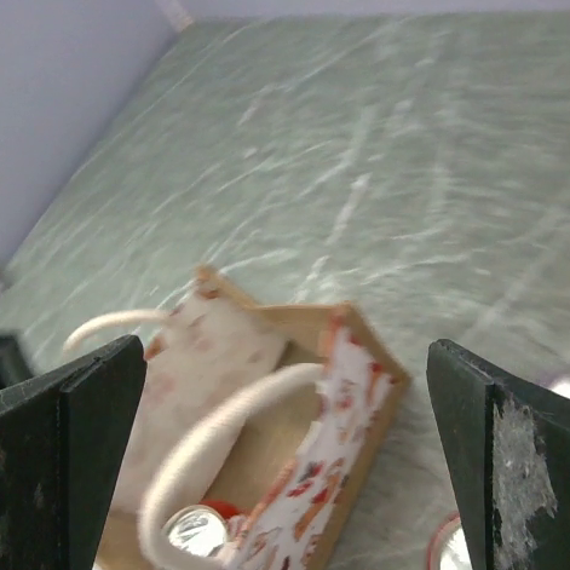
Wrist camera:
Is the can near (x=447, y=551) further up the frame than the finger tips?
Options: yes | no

no

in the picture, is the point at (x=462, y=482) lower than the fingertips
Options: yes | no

yes

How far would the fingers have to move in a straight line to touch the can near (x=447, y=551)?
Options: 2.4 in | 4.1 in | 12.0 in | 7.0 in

7.0 in

